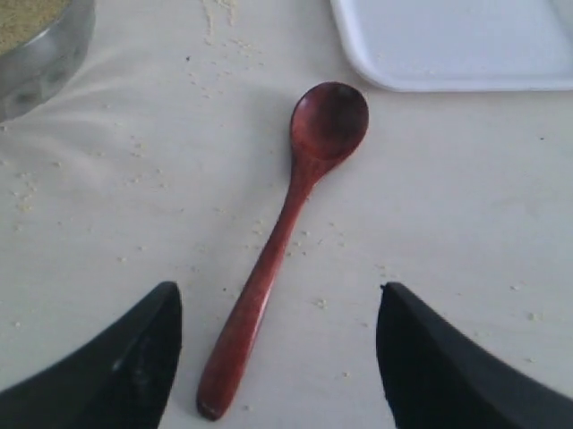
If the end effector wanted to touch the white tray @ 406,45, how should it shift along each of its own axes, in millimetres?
Measured from the fingertips in the gripper's own frame, the white tray @ 406,45 lies 88 millimetres to the right, 63 millimetres up and 223 millimetres forward.
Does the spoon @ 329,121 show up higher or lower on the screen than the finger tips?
In the 2D image, the spoon @ 329,121 appears higher than the finger tips.
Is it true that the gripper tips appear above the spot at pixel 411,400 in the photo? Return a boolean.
True.
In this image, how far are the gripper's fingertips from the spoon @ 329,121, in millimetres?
I estimate 154 millimetres.
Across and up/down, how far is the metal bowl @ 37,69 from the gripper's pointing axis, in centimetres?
Move 10.1 centimetres to the left and 5.7 centimetres up.
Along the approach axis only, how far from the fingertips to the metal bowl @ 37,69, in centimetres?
9.2 centimetres in the pointing direction.
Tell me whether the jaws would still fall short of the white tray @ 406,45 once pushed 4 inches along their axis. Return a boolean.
True
